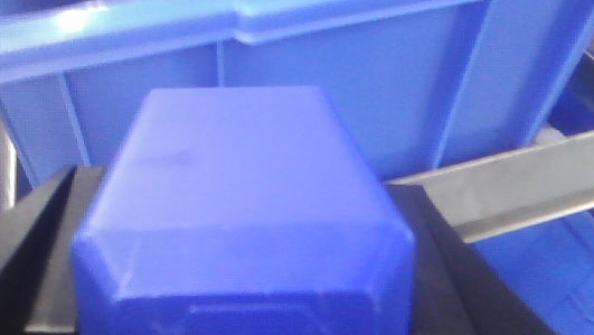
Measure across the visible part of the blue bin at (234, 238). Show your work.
Physical size ≈ 4.3 cm
Edges: (75, 238), (412, 238)
Size in pixels = 412 - 75 = 337 px
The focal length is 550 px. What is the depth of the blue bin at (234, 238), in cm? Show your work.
Depth = focal length × physical size / size in pixels = 550 × 4.3 / 337 = 7.0 cm
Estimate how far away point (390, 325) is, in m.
0.068
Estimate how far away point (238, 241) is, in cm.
7.1
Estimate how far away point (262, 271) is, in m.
0.068
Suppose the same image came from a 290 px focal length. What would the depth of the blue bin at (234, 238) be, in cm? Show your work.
Depth = focal length × physical size / size in pixels = 290 × 4.3 / 337 = 3.7 cm
